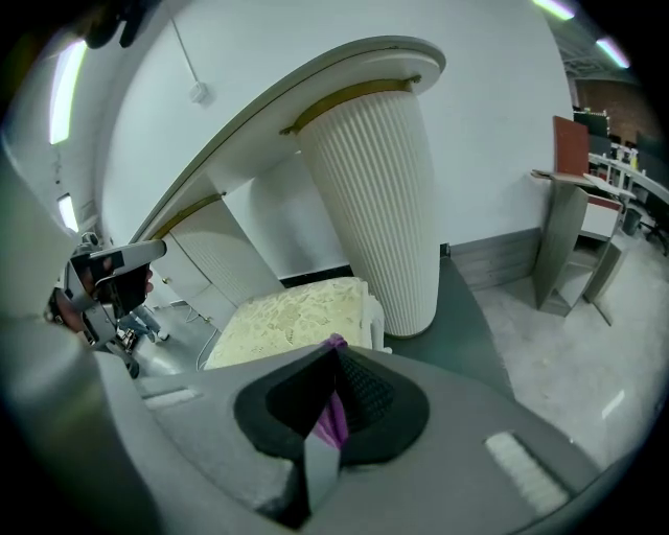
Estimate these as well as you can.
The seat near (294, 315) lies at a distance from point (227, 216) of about 51.8 cm.
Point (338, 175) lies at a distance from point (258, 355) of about 34.1 cm.
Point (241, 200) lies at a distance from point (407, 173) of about 85.3 cm.
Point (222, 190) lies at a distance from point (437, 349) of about 100.9 cm.
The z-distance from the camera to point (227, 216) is 53.4 cm.
